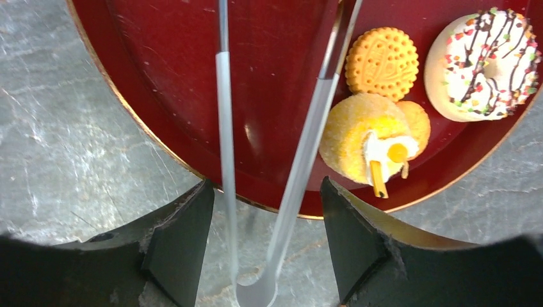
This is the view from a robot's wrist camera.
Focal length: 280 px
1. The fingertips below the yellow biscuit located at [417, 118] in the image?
yes
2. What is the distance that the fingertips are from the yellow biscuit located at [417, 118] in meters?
0.10
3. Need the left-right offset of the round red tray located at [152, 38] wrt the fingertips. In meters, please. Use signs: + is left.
+0.06
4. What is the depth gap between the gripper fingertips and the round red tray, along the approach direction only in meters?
0.06
